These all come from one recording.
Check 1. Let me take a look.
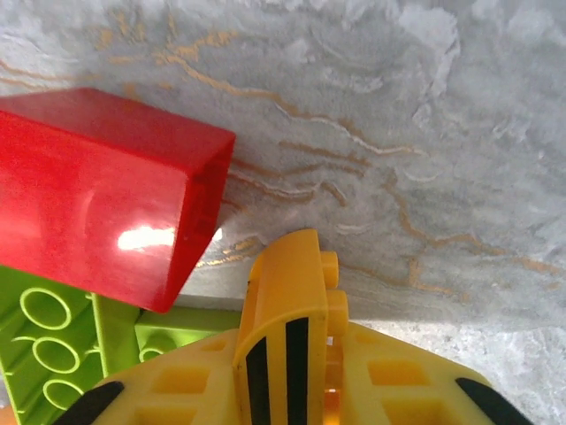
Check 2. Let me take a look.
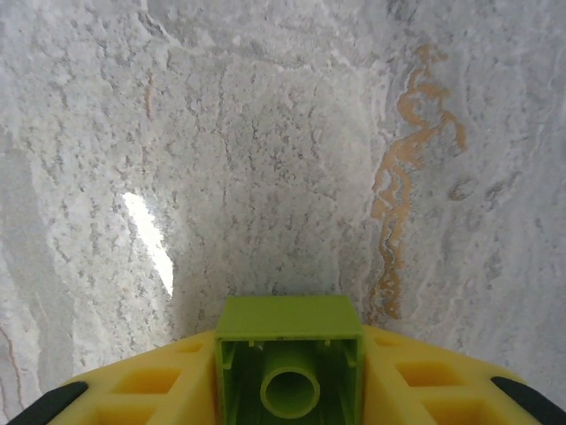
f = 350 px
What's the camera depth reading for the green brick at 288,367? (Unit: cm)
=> The depth is 7.6 cm.
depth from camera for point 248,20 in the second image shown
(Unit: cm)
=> Approximately 8.2 cm.
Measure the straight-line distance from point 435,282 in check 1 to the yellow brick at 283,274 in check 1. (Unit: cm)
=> Close to 4.6 cm.
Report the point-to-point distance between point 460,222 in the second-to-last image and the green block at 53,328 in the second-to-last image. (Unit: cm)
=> About 10.7 cm, straight-line.
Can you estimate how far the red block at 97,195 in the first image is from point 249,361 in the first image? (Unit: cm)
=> roughly 4.3 cm
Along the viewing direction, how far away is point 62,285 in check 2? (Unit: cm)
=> Estimated at 9.5 cm.
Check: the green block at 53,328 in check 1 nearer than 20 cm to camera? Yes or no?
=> yes
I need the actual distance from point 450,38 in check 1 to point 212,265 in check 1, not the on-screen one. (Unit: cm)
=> Looks like 8.1 cm.
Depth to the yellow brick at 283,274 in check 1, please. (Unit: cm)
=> It's roughly 7.8 cm from the lens.
